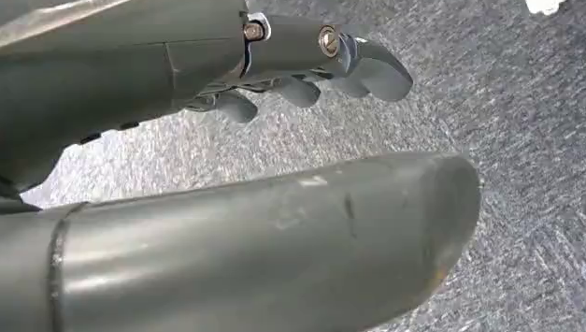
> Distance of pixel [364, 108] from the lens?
Around 69.0 centimetres.
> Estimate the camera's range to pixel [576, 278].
Around 45.8 centimetres.
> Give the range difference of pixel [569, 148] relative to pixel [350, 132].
Around -19.1 centimetres.
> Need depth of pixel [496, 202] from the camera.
Around 53.3 centimetres.
